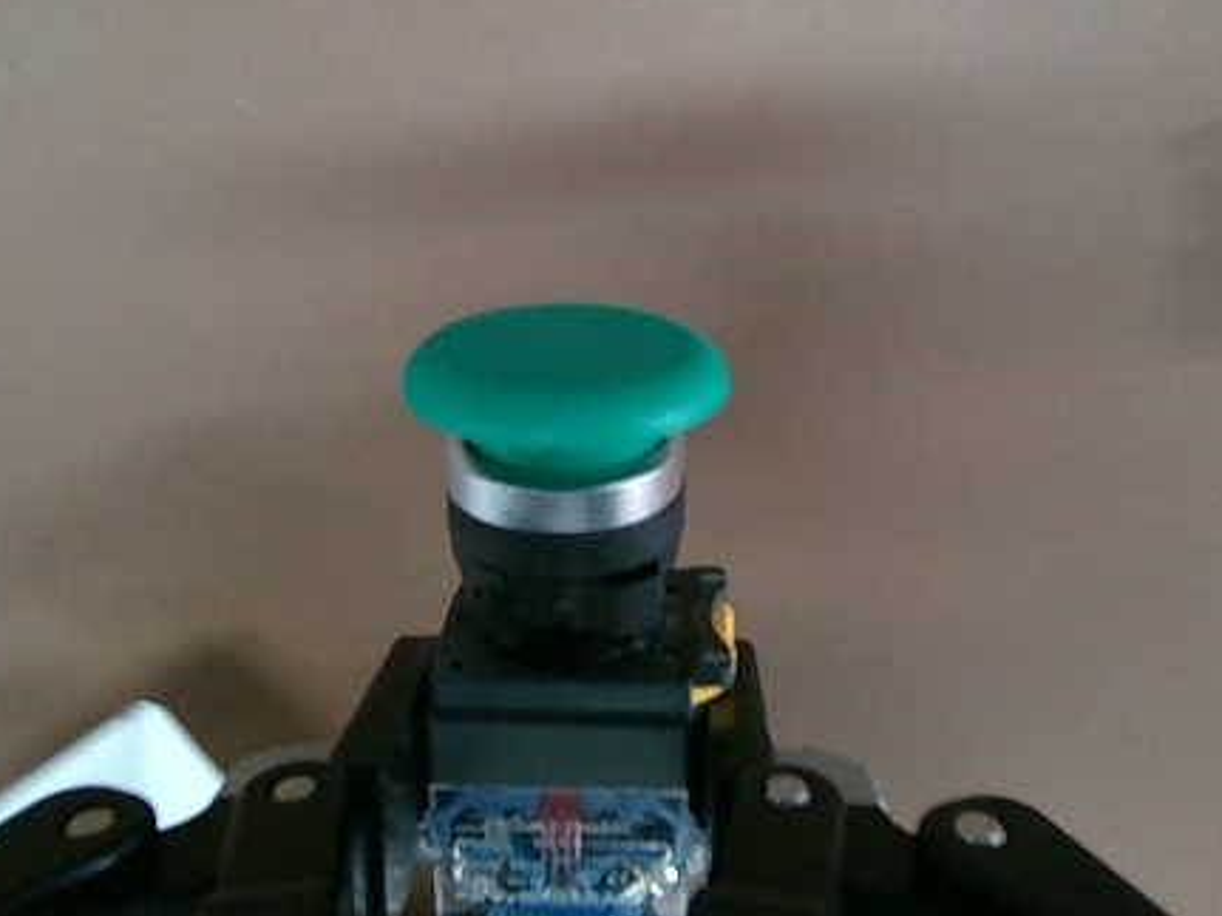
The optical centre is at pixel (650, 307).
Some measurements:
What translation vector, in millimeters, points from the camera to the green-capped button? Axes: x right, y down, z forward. -9, 9, 122
